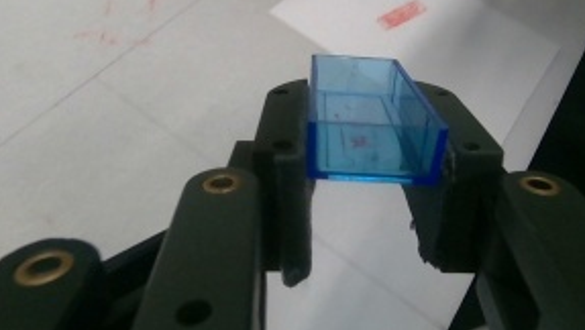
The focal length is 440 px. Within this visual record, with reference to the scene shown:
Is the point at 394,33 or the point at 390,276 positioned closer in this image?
the point at 390,276

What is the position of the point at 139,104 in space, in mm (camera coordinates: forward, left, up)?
(217, 73, 29)

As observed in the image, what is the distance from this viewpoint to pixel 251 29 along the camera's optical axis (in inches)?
9.71

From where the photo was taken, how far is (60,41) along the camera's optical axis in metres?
0.23

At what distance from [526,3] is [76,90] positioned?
274 mm

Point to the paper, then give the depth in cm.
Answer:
(424, 31), 25.8 cm

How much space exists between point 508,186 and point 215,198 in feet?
0.17

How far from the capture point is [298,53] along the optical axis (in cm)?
24.1

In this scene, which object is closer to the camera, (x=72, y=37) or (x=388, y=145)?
(x=388, y=145)

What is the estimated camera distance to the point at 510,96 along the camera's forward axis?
241 millimetres

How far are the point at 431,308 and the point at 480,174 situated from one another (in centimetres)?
11.8

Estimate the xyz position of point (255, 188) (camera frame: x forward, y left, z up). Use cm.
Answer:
(7.9, 0.6, -0.4)

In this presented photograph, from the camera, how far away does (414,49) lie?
25.0cm

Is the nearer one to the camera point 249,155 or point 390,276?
point 249,155

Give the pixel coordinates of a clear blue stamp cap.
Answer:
(374, 121)

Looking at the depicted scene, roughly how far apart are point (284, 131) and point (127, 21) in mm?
187

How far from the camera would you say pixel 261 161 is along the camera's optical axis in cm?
8.5

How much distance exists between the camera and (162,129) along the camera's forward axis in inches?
8.34

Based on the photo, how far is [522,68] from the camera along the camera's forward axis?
252 mm
